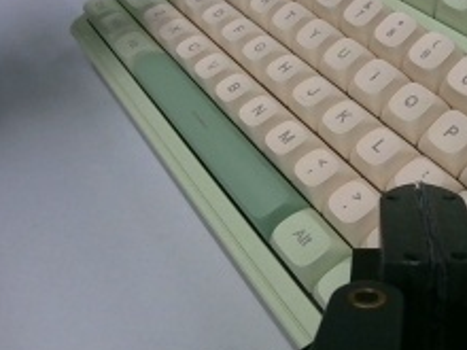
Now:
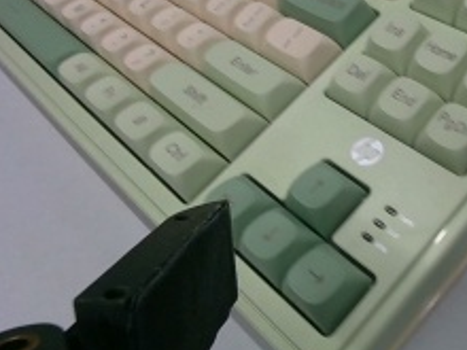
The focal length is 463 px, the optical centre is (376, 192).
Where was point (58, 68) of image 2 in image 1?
[272, 233]
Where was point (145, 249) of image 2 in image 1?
on the gripper
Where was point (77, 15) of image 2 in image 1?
[287, 149]
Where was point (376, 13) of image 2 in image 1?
out of view
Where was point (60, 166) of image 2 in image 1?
[254, 340]
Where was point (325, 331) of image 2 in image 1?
out of view
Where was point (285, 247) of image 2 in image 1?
out of view
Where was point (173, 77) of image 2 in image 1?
hidden
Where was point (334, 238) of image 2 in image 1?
out of view
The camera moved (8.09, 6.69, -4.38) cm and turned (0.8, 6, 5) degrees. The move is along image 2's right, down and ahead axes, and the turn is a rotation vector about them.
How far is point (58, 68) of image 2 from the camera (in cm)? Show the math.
Match in image 1: (272, 233)
Lens distortion: small
With the camera's turn undone = (272, 233) rotated by (-0.8, -6, -5) degrees = (224, 252)
Shift in y = 252 - 68 = 184 px
Pixels from centre = 252 - 192 = 60 px
Depth = (focal length * move down - pixels from centre * move ahead) / shift = (463 * 6.69 - 60 * (-4.38)) / 184 = (3097.47 - (-262.8)) / 184 = 3360.27 / 184 = 18.3 cm
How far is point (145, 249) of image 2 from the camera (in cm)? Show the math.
Match in image 1: it moves with the camera, so can't triangulate
Depth: about 7.4 cm
